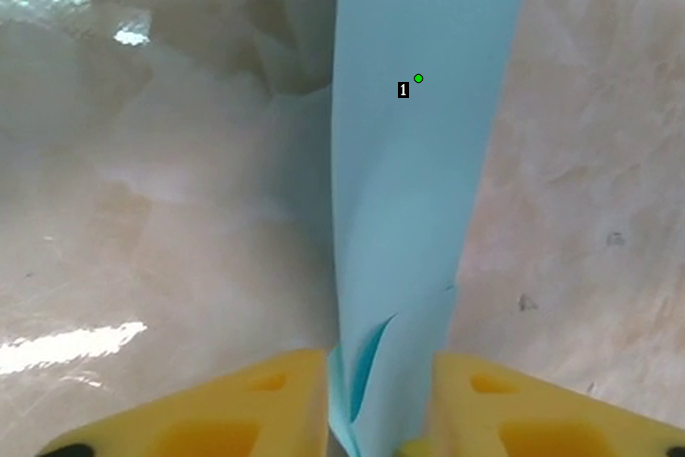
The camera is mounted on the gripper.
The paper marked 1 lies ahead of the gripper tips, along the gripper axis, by seventy-nine millimetres.
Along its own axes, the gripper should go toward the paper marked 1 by nine millimetres right and eighteen millimetres up.
